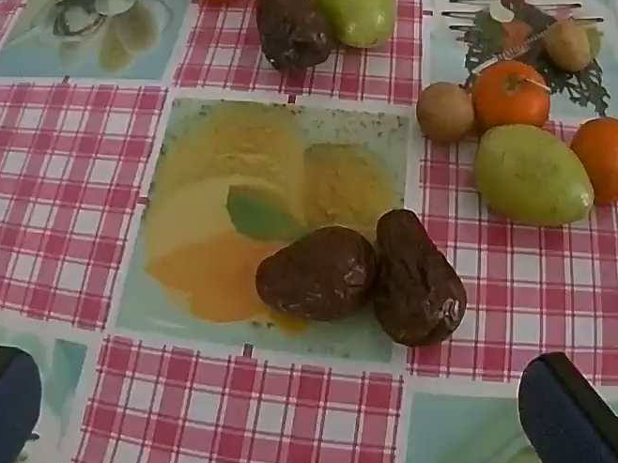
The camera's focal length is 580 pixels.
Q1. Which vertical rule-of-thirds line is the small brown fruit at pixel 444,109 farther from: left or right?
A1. left

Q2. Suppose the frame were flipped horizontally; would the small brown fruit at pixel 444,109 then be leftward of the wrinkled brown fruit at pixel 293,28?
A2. yes

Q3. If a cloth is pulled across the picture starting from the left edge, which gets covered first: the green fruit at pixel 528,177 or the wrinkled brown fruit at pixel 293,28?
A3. the wrinkled brown fruit

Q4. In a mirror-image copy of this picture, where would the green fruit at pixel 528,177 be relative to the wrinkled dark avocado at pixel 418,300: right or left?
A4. left

